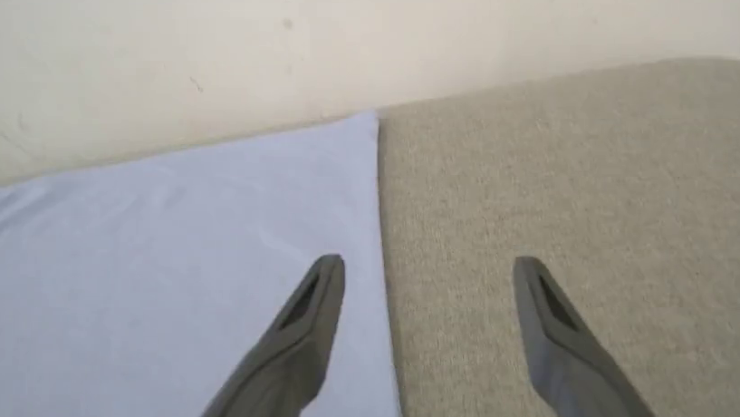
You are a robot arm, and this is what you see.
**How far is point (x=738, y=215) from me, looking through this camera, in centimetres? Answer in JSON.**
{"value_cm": 24.5}

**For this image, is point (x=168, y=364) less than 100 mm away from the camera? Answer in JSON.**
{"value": false}

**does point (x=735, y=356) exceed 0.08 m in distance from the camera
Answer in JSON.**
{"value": true}

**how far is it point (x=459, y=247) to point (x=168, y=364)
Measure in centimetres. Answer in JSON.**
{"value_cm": 17.5}

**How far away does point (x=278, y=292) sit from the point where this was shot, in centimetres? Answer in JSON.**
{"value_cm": 27.5}

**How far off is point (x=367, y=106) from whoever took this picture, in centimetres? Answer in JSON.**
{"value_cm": 53.0}

